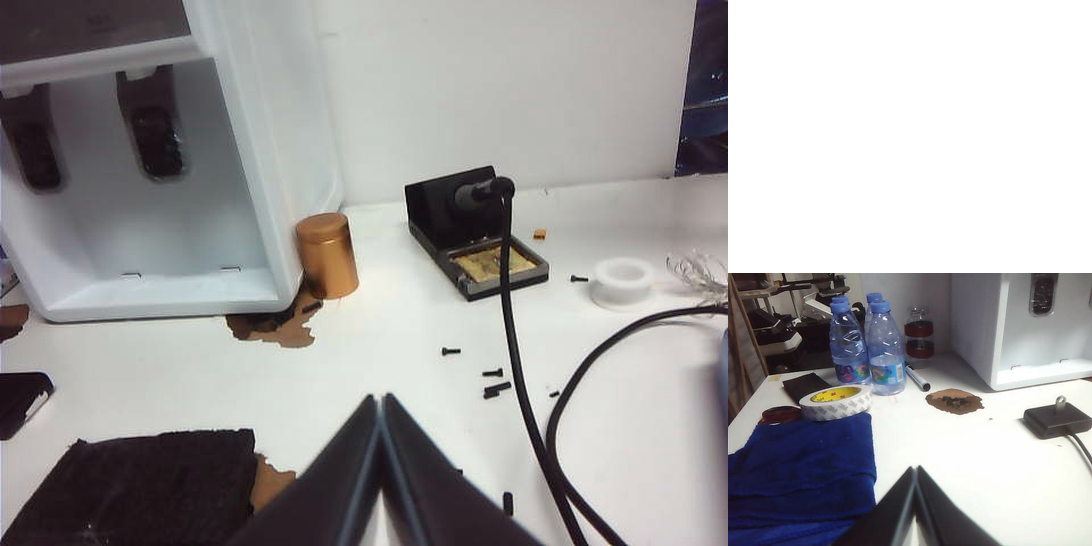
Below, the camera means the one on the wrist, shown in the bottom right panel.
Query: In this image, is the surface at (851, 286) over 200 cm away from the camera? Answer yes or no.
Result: Yes.
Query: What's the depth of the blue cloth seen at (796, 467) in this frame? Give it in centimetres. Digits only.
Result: 32.1
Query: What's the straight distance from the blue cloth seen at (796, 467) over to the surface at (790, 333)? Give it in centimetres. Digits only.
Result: 259.5
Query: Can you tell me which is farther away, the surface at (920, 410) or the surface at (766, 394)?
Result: surface at (766, 394)
